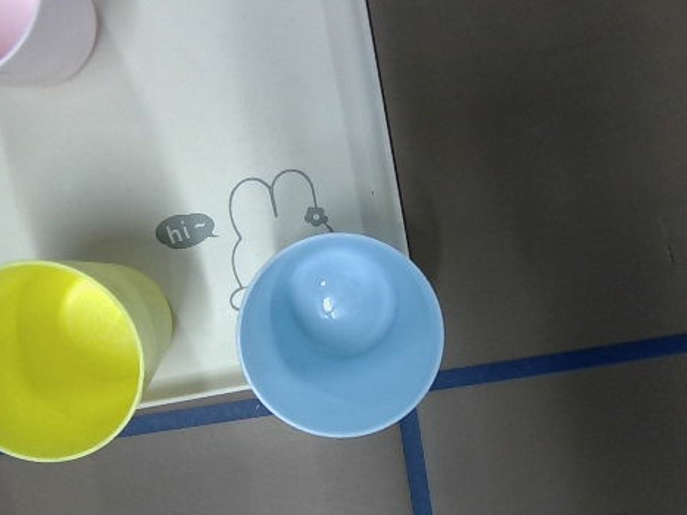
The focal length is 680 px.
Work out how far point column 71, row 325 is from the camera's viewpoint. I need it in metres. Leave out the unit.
0.318
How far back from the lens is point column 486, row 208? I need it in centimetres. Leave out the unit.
32.9
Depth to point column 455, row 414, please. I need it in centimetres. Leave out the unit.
34.0
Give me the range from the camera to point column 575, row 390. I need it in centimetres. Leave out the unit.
33.8
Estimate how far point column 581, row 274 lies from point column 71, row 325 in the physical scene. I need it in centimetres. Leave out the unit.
24.5
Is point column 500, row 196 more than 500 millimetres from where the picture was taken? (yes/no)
no
